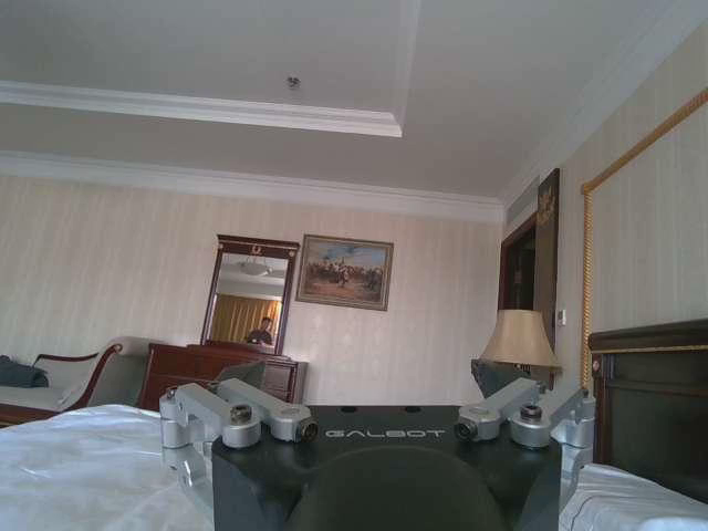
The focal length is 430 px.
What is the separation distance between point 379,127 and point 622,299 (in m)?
1.82

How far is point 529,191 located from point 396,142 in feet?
3.32

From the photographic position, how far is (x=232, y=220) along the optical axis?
12.578 feet

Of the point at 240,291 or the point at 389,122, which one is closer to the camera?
the point at 389,122

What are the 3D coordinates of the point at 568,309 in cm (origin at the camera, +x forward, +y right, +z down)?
(224.7, 114.5, 21.8)

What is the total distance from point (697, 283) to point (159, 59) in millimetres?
2861

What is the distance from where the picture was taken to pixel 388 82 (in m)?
2.56

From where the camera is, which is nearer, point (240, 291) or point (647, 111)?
point (647, 111)

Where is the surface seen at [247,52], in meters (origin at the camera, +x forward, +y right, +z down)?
(2.431, -0.572, -1.215)

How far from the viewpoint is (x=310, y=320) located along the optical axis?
3617 millimetres

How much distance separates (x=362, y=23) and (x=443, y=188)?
1.77m

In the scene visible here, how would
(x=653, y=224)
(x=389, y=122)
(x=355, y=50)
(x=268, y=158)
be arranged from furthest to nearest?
(x=268, y=158) > (x=389, y=122) > (x=355, y=50) > (x=653, y=224)

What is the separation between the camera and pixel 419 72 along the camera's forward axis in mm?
2264

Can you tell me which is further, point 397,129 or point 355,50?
point 397,129

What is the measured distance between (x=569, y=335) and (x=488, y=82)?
4.551ft

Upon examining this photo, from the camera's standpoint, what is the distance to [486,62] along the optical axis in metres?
2.13

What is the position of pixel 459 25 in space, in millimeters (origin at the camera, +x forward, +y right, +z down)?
(1925, 497, -1083)

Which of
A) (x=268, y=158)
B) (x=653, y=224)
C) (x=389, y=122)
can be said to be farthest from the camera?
(x=268, y=158)

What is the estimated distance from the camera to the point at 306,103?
2.86 meters

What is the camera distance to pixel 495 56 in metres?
2.09

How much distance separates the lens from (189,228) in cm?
383.5

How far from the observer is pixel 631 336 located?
156.1cm

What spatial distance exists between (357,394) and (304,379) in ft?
1.46
